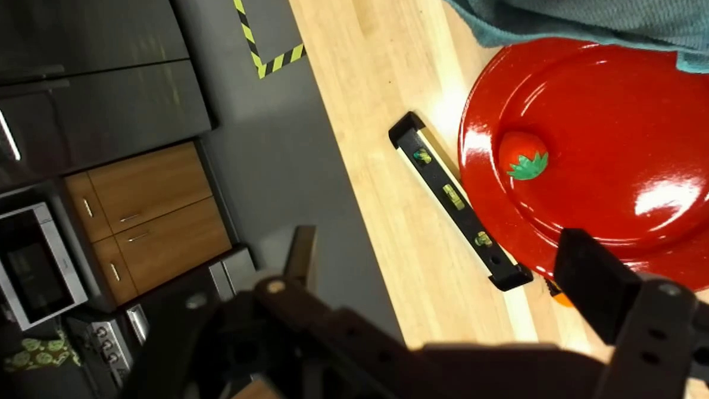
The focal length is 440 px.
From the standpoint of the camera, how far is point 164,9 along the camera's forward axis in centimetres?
232.0

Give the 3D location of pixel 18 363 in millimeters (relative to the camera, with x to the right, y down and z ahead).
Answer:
(-1745, 853, 2291)

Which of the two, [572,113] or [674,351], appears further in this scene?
[572,113]

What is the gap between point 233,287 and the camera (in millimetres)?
2573

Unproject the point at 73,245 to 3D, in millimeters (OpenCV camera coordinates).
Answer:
(-1357, 220, 2120)

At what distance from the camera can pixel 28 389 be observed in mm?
2313

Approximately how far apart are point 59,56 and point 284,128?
1.051m

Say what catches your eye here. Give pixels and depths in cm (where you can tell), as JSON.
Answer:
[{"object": "towel", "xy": [619, 12]}, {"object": "black level", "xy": [458, 200], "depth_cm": 48.1}, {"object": "toy strawberry", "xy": [523, 153], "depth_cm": 39.7}, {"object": "red plate", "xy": [619, 129], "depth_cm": 37.4}]

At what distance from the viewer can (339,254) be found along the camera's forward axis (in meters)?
2.140

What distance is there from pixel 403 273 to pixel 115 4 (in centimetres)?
225.5

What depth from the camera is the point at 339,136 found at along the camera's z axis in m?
0.586

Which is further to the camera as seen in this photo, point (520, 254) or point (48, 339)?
point (48, 339)

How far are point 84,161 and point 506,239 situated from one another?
6.950 feet

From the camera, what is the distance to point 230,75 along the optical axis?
220.7 cm

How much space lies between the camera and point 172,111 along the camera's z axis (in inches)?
91.35

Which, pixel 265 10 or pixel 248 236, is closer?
pixel 265 10

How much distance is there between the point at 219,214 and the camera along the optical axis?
103.39 inches

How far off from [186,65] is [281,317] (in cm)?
257.1
